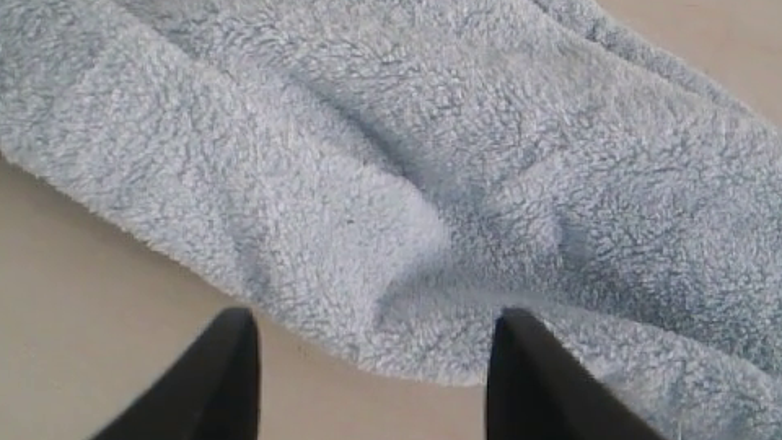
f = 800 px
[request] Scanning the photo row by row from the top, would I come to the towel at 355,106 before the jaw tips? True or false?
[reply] True.
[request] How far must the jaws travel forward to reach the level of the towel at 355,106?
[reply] 12.3 cm.
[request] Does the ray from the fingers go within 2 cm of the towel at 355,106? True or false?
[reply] True.
